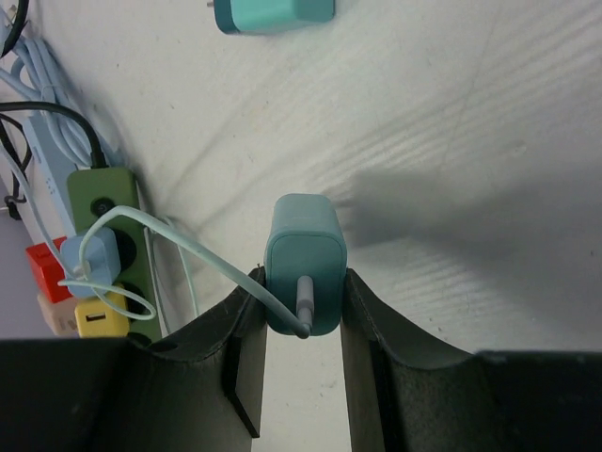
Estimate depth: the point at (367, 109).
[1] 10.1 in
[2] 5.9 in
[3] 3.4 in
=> [2]
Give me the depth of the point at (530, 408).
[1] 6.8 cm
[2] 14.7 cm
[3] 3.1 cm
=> [3]
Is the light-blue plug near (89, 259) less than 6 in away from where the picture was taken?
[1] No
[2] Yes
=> [1]
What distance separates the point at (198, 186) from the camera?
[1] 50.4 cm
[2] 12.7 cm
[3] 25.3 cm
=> [3]
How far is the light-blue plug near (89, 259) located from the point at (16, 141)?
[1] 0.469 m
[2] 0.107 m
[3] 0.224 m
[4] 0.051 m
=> [1]
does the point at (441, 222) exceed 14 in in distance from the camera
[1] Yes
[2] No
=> [2]
